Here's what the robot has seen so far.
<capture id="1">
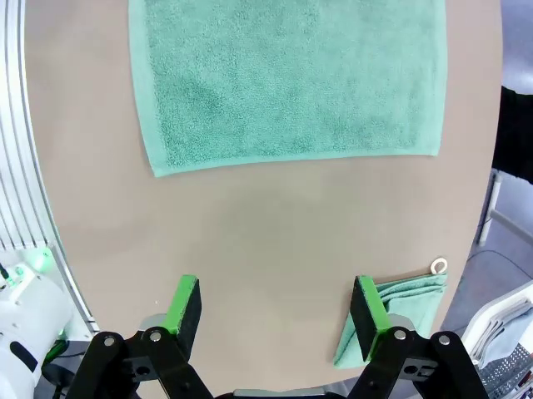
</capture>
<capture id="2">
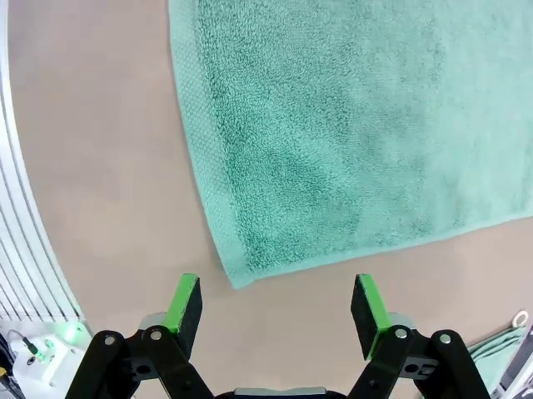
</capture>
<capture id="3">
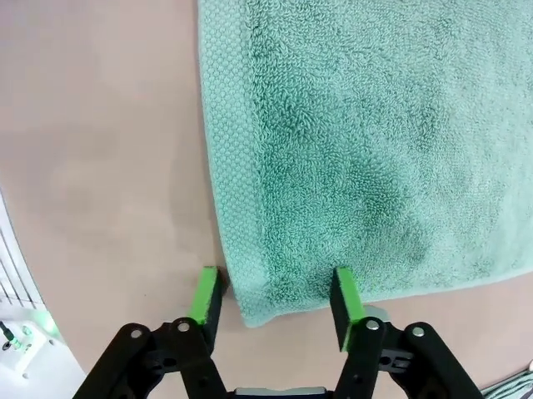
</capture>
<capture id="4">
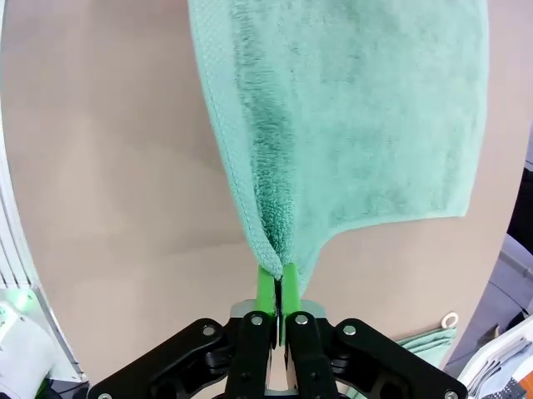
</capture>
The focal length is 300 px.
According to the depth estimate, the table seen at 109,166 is twenty-one centimetres from the camera.
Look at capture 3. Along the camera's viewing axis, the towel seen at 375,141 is twelve centimetres out.
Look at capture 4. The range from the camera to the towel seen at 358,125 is twenty-four centimetres.
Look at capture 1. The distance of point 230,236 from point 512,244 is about two hundred forty-five centimetres.
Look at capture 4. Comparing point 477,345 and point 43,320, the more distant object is point 477,345.
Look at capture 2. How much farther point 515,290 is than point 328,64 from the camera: eleven centimetres.
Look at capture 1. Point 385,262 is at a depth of thirty-nine centimetres.
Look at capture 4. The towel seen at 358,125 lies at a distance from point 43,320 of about fifty-five centimetres.
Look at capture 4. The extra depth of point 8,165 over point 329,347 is nine centimetres.
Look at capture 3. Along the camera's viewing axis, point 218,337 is seventeen centimetres out.
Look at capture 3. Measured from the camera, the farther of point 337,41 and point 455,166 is point 455,166.
